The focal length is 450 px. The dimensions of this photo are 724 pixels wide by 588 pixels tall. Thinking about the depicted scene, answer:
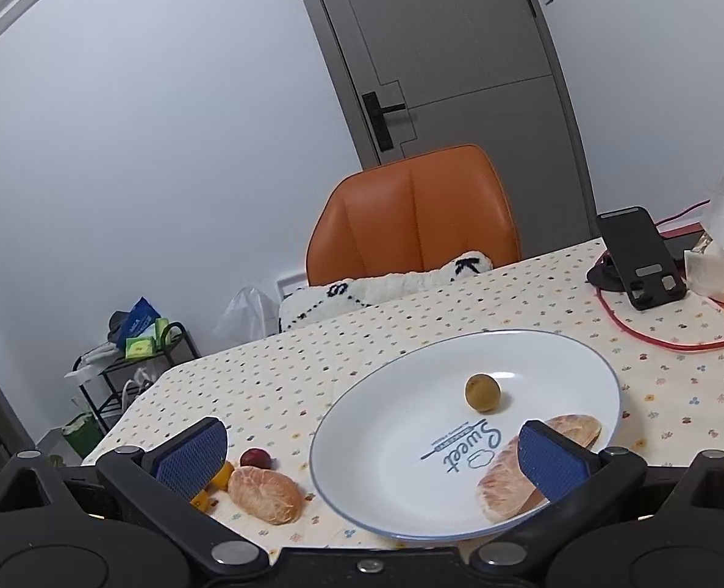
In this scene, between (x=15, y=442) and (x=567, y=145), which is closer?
(x=567, y=145)

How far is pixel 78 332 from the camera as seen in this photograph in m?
2.08

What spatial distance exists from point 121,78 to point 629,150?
80.58 inches

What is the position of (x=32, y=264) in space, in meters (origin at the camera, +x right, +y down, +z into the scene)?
(-1.763, -0.179, 1.967)

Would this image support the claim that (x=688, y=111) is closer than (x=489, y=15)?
Yes

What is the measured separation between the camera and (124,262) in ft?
6.38

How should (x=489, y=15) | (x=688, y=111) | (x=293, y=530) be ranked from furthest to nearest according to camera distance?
(x=489, y=15) → (x=688, y=111) → (x=293, y=530)

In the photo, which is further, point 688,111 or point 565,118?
point 565,118

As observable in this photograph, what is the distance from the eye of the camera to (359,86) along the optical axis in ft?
5.39

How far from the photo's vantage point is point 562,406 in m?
0.28

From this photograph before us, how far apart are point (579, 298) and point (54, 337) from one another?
2.56 m

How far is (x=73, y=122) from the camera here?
172.2 cm

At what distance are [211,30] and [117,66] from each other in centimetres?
47.6

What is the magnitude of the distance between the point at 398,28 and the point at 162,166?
1137mm

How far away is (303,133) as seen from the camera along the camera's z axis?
5.678 ft

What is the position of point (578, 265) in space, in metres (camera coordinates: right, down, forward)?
(0.267, -0.037, 0.518)

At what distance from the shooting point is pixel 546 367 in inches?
12.42

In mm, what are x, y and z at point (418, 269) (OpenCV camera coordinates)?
(119, -52, 951)

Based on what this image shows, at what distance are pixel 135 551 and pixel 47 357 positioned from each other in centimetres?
277.3

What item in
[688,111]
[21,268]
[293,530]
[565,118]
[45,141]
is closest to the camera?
[293,530]

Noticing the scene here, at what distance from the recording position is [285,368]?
0.53 metres

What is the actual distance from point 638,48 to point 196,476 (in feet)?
4.59

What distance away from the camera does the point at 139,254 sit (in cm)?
192.8
